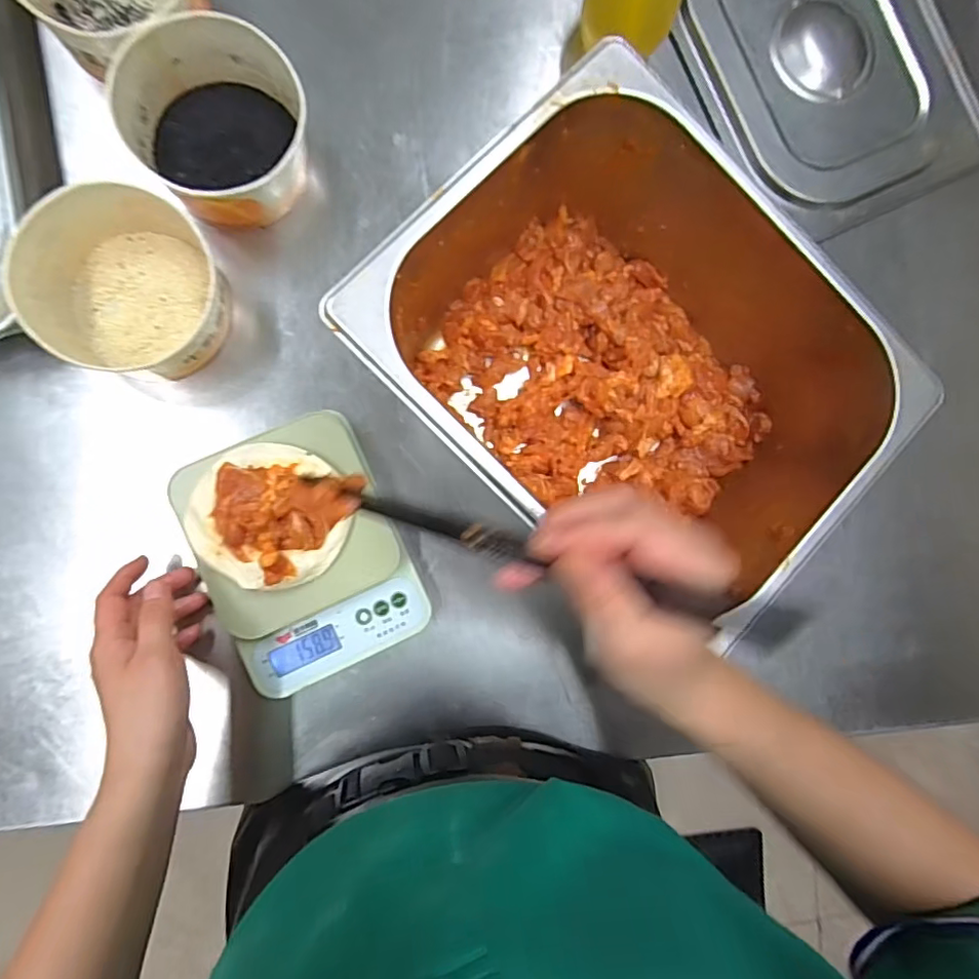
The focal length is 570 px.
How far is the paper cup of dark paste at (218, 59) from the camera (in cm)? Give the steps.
Edges: (206, 11), (207, 224)
True size ≈ 16.4 cm
Size in the image = √((207 - 206)² + (224 - 11)²) = 213 px
Depth = focal length · true size / size in the image = 570 · 16.4 / 213 = 43.9 cm
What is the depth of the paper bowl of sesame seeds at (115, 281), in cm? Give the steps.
Edges: (0, 281), (226, 281)
True size ≈ 16.9 cm
Size in the image = 226 - 0 = 226 px
Depth = focal length · true size / size in the image = 570 · 16.9 / 226 = 42.6 cm
